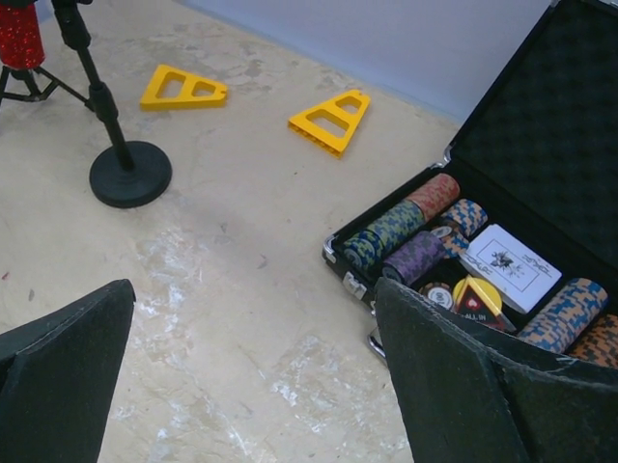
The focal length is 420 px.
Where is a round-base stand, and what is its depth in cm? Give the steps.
Location: (126, 188)
Opposite edges: (92, 188), (170, 162)
Span in the image = √((170 − 92)² + (188 − 162)²) = 82 px
True span ≈ 10.7 cm
Depth = focal length × true span / span in the image = 420 × 10.7 / 82 = 54.8 cm
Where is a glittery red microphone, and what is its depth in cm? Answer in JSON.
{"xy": [14, 21], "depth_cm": 36.2}
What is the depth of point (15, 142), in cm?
60.9
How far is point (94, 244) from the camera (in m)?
0.517
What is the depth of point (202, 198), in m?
0.554
